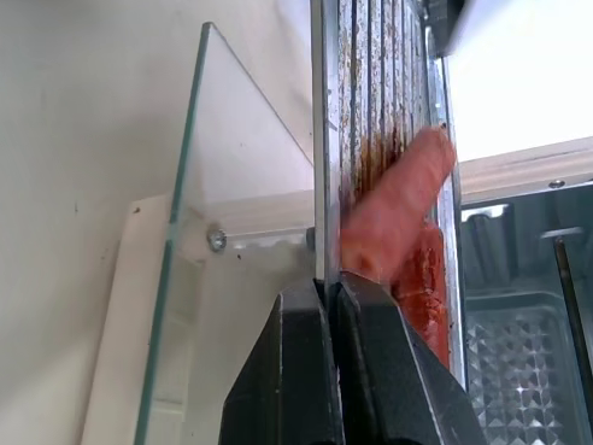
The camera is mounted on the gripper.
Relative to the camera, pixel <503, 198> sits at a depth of 26.6 centimetres.
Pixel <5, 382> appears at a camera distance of 14.8 centimetres.
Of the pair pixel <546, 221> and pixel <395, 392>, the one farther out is pixel <546, 221>.
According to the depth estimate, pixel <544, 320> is 34.1 centimetres from the camera.
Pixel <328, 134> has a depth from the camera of 10.5 centimetres.
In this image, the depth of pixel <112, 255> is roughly 19.8 centimetres.
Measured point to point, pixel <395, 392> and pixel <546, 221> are 25.0 centimetres apart.
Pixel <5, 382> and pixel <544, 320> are 33.6 centimetres apart.
